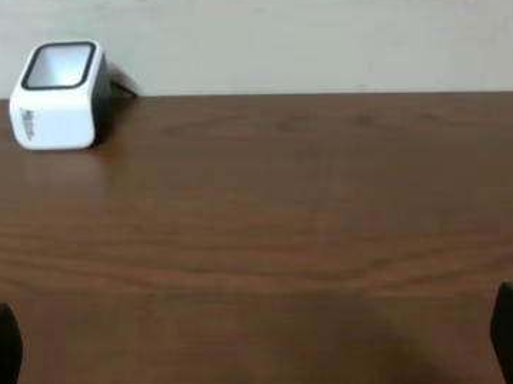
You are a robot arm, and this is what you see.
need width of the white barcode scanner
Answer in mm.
104 millimeters

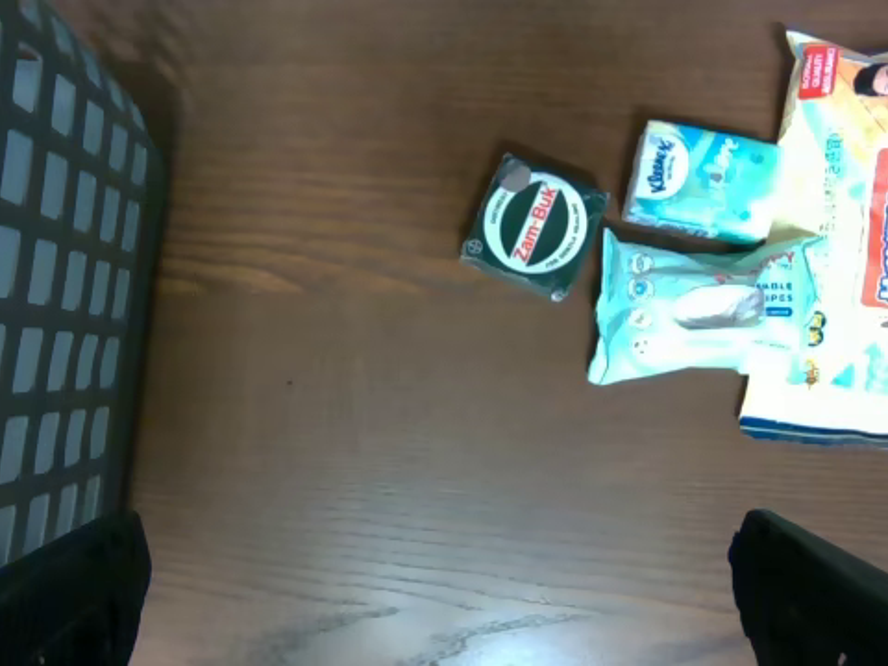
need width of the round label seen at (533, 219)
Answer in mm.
56 millimeters

